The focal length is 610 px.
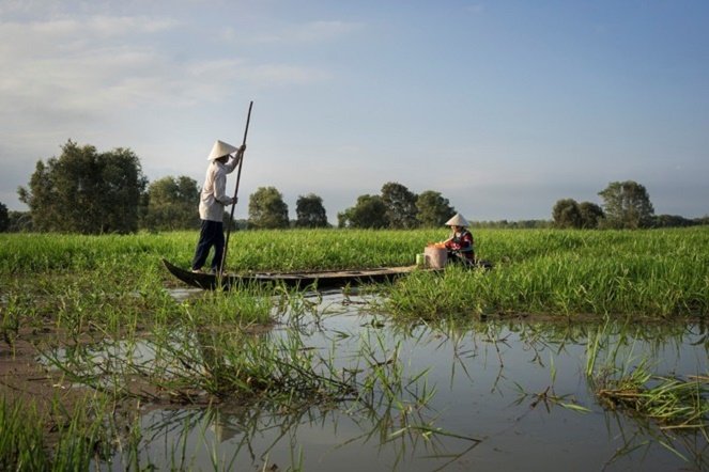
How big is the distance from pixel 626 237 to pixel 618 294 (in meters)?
17.6

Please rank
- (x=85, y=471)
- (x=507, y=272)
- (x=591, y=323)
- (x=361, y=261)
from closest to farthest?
(x=85, y=471) → (x=591, y=323) → (x=507, y=272) → (x=361, y=261)

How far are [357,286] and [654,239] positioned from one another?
1447 centimetres

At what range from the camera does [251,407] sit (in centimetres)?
378

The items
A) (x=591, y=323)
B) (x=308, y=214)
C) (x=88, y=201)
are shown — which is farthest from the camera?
(x=308, y=214)

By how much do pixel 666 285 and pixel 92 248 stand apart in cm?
1214

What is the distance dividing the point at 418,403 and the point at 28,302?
553 cm

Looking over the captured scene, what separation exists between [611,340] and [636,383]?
2036 mm

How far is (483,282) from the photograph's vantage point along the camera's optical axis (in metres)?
8.25

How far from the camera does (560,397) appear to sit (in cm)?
400

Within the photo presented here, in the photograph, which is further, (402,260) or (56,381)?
(402,260)

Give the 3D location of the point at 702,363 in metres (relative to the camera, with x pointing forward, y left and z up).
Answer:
(5.02, -2.86, -1.05)

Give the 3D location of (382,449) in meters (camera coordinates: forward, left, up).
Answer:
(3.15, -0.14, -1.10)

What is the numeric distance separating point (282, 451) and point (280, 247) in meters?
11.9

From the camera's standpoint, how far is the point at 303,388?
13.1 ft

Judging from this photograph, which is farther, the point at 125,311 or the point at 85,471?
the point at 125,311

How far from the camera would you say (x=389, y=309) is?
7.42 meters

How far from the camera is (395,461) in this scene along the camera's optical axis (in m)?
3.00

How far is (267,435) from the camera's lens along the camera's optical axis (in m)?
3.34

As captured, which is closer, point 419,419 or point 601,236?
point 419,419

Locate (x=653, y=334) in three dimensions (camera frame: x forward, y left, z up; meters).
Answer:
(6.16, -3.03, -1.00)

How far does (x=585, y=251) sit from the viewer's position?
16.6 m

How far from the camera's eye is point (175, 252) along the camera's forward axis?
14.6 m
